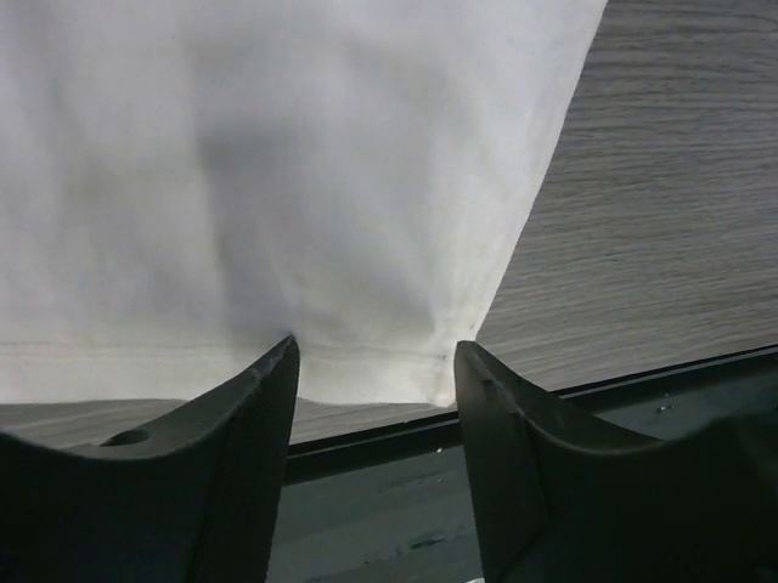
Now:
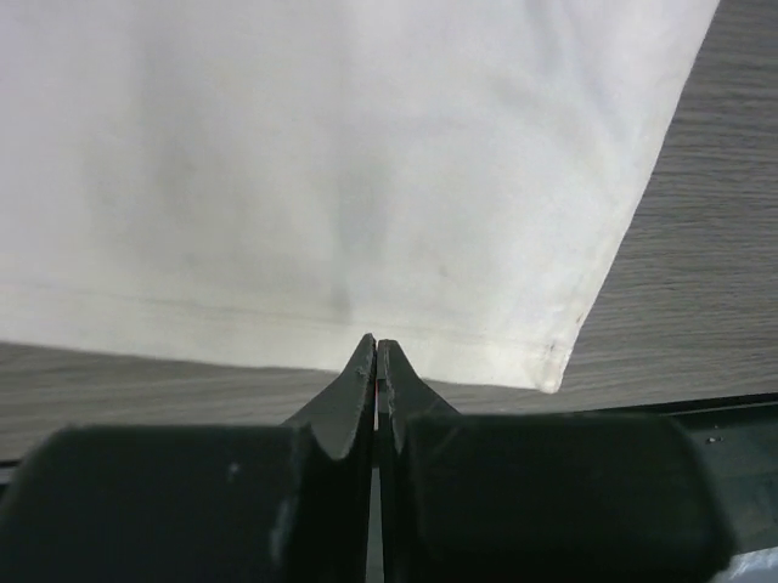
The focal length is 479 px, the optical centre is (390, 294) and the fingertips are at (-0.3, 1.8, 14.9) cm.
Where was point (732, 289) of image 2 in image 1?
[681, 254]
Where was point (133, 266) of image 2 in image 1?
out of view
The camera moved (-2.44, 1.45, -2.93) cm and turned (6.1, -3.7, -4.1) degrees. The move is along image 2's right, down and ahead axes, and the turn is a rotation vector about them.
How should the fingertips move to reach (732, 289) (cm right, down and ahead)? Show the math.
Match in image 1: (681, 254)
Lens distortion: small
Corrected for the turn = (681, 254) rotated by (-6.1, 3.7, 4.1) degrees = (725, 327)
Shift in y = 327 − 289 = 38 px
Pixels from centre = 327 − 294 = 33 px
Depth = (focal length × move down − pixels from centre × move ahead) ÷ shift = (479 × 1.45 − 33 × (-2.93)) ÷ 38 = (694.55 − (-96.69)) ÷ 38 = 791.24 ÷ 38 = 20.8 cm
Right of the camera ≈ 15.1 cm
Down from the camera ≈ -0.2 cm
Offset = (right, down, depth) − fingertips = (15.1, -0.2, 20.8) − (-0.3, 1.8, 14.9) = (15.4, -2.0, 5.9) cm
Would closing now pinch that exact spot? no
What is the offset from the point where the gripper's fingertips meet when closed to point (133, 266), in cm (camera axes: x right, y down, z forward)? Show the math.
Match in image 1: out of view, so can't triangulate
Estimated depth ≈ 14.9 cm
Right of the camera = (x − centre x) × depth ÷ focal length = (133 − 390) × 14.9 ÷ 479 = -8.0 cm
Down from the camera = (y − centre y) × depth ÷ focal length = (266 − 294) × 14.9 ÷ 479 = -0.9 cm
Offset = (right, down, depth) − fingertips = (-8.0, -0.9, 14.9) − (-0.3, 1.8, 14.9) = (-7.7, -2.7, 0.0) cm
Would closing now pinch that exact spot? no
